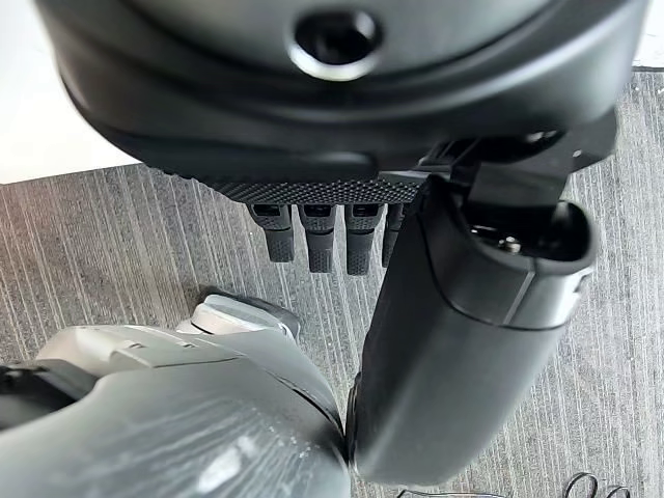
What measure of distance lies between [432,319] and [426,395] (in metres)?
0.024

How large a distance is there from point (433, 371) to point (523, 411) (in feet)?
2.699

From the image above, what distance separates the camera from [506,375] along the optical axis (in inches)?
2.97

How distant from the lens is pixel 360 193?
0.106 meters

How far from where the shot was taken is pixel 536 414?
0.740m

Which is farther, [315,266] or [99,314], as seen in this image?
[99,314]

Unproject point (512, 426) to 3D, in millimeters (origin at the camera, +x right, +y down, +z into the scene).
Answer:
(384, 384, 728)

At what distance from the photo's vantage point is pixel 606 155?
0.063m

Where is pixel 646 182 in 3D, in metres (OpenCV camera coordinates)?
(0.703, -0.186, 0.726)

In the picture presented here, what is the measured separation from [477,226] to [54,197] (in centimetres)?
72.5

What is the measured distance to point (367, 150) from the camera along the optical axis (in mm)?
59

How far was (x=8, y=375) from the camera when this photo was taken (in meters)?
0.059

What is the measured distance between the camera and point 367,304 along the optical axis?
65.5 cm

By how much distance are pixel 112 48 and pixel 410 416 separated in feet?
0.334

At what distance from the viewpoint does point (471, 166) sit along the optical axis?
0.201 ft

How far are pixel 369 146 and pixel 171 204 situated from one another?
24.20 inches

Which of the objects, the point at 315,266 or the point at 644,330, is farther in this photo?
the point at 644,330

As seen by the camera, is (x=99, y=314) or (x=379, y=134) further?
(x=99, y=314)

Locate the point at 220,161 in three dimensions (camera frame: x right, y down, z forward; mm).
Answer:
(-25, -20, 62)

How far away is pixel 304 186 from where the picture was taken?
10.4cm

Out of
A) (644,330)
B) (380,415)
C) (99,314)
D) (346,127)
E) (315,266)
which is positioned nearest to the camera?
(346,127)

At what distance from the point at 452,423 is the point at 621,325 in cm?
94.0

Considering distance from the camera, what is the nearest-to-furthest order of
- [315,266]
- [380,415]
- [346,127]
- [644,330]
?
[346,127]
[380,415]
[315,266]
[644,330]
